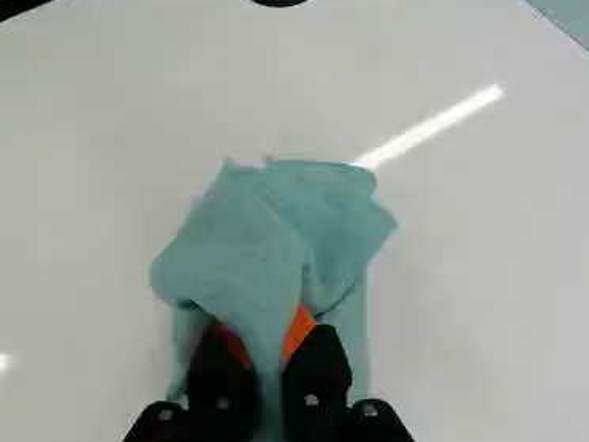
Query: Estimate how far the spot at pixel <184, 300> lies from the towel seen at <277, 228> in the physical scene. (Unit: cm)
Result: Roughly 4.6 cm
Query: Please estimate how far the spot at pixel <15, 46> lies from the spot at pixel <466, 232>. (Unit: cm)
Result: Roughly 43.9 cm
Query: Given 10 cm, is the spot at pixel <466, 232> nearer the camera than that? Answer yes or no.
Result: No
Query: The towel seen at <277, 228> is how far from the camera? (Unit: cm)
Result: Roughly 15.1 cm
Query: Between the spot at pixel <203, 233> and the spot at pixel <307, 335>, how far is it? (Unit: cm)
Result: Roughly 6.0 cm
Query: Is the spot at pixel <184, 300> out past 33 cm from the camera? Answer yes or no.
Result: No
